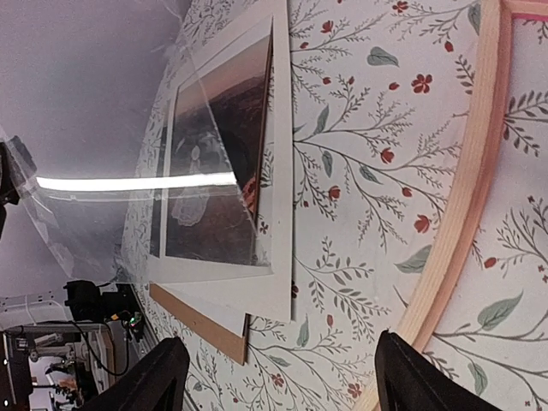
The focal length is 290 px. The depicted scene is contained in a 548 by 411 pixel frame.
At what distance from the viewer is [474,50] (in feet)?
0.489

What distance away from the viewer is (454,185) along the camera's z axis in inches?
5.99

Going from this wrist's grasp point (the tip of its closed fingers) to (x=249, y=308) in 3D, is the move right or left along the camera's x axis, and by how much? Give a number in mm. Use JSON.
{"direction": "left", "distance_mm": 28}

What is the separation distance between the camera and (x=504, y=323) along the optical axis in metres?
0.124

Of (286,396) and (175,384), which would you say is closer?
(175,384)

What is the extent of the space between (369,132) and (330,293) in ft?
0.423

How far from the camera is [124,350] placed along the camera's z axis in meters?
0.633

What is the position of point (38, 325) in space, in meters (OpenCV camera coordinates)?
(-0.727, 0.374, 0.637)

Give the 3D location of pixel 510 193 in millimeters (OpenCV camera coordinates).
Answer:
(138, -6, 133)

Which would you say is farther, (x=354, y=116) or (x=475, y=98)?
(x=354, y=116)

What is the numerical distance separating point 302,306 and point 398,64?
0.213 m

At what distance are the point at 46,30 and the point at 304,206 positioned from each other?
2.261 ft

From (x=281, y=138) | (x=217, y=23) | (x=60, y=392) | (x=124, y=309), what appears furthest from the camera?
(x=60, y=392)

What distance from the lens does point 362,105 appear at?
21.7cm

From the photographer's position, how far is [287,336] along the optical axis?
249 millimetres

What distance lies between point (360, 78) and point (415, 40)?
5.7cm

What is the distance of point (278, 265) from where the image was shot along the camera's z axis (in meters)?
0.262

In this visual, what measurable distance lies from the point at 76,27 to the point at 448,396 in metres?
0.781

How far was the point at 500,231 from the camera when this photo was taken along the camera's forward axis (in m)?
0.136

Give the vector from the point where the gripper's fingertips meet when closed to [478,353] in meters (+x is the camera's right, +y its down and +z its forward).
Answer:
(0.122, 0.039, 0.039)

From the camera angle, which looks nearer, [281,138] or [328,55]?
[328,55]

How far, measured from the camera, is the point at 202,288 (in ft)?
1.153

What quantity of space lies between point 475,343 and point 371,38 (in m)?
0.243

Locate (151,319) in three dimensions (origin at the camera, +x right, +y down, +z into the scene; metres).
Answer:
(-0.238, 0.222, 0.497)

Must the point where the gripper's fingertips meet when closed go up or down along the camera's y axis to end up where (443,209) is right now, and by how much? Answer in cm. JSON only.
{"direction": "up", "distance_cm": 4.9}

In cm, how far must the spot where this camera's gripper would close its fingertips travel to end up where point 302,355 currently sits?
16.3

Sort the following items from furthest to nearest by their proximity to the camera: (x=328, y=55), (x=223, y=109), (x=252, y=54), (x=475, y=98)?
1. (x=223, y=109)
2. (x=252, y=54)
3. (x=328, y=55)
4. (x=475, y=98)
